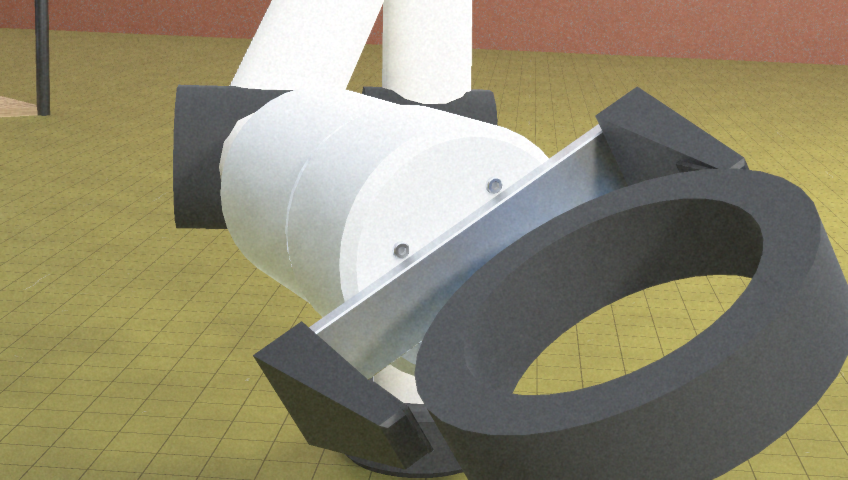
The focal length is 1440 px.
Tell me which of the surface at <804, 422> and the surface at <717, 340> sits nearer to the lens. Answer in a sentence. Answer: The surface at <717, 340> is nearer the lens.
Depth reading at the surface at <317, 407>? Tell me briefly. Answer: Looks like 377 millimetres.
Depth of the surface at <100, 240> from the viewer? Answer in a sentence. Answer: The camera is 1233 millimetres from the surface at <100, 240>.
In this picture, how far from the camera is the surface at <336, 415>? Answer in a sentence. Answer: Its depth is about 368 millimetres.
So how far away from us is the surface at <380, 437> in this picture? Tell me briefly. Answer: 352 millimetres.
Tell me how far into the scene the surface at <690, 98> sits, measured from the camera. Tell me briefly. Answer: Somewhere near 2548 millimetres.
